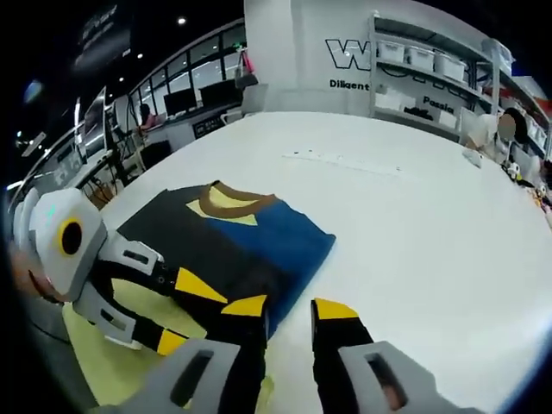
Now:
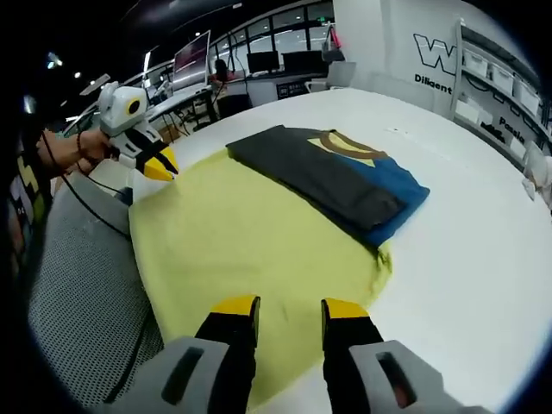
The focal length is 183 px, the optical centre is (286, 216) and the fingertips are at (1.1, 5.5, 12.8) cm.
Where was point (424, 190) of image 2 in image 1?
[328, 238]
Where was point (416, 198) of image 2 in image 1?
[313, 259]
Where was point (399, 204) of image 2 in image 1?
[284, 281]
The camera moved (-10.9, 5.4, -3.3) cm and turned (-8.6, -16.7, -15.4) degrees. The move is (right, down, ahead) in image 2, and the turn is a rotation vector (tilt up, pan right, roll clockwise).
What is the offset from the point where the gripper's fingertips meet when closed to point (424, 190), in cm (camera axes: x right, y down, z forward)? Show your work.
Same point in image 1: (328, 238)
Lens distortion: too large to triangulate
Estimated depth: about 21.0 cm
Right of the camera: about 20.2 cm
Down from the camera: about -3.8 cm
From the fingertips = (right, down, depth) - fingertips = (20.2, -3.8, 21.0) - (1.1, 5.5, 12.8) = (19.1, -9.3, 8.2) cm
Is that point where the fingertips would close? no
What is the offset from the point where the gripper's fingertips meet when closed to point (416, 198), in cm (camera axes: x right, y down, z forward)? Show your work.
Same point in image 1: (313, 259)
Lens distortion: too large to triangulate
Estimated depth: about 20.1 cm
Right of the camera: about 17.4 cm
Down from the camera: about -2.3 cm
From the fingertips = (right, down, depth) - fingertips = (17.4, -2.3, 20.1) - (1.1, 5.5, 12.8) = (16.3, -7.8, 7.3) cm
Is that point where the fingertips would close? no
